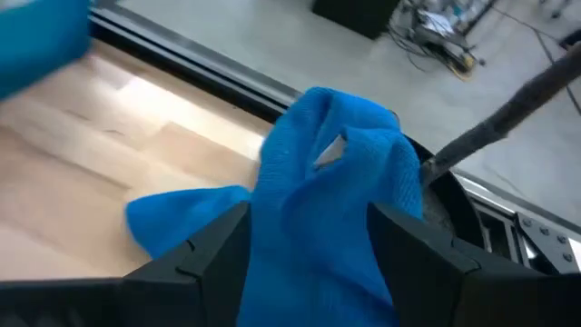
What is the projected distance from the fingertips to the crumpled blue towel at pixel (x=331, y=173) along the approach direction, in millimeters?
15 mm

